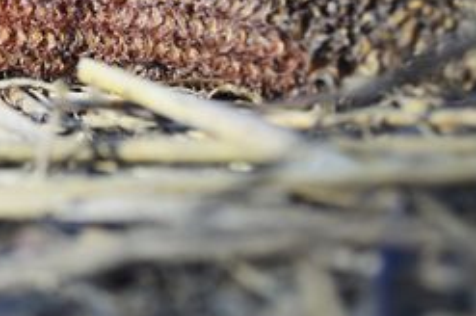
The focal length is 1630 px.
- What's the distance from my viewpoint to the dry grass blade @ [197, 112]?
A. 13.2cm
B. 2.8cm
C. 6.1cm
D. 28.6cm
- D
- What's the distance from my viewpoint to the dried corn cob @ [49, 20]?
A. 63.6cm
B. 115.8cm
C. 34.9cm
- C
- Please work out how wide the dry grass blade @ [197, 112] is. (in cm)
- 0.5cm.
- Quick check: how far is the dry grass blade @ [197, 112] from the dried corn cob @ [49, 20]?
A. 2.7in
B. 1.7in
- A
